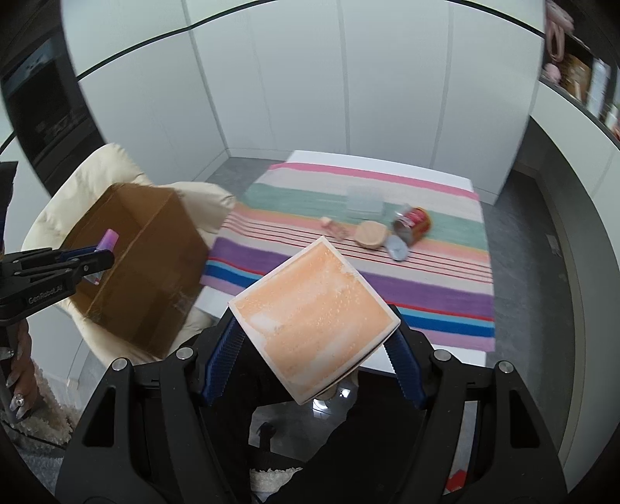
If you measured from the camera, how much farther would pixel x=159, y=258 be than the orange carton seen at x=314, y=322 in meters? Leave out the unit.
0.274

Given 2 meters, is pixel x=162, y=82 nearer the camera than that? (Y/N)
Y.

Range to pixel x=341, y=194 in meters? Leave out the unit.
0.561

Length of the straight line joining pixel x=231, y=229 and the orange carton seen at x=314, y=322 in meters? Leave out the unit.
0.468

Estimate the camera's range to pixel x=441, y=89. Report lengths in meters. Leave out the unit.
0.764

Depth-wise, which is further back, pixel x=231, y=229 or pixel x=362, y=323?
pixel x=231, y=229

